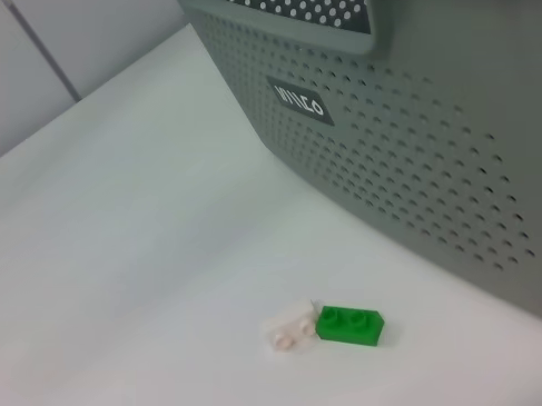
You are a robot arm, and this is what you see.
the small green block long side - 3.2 centimetres
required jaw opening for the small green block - 1.6 centimetres
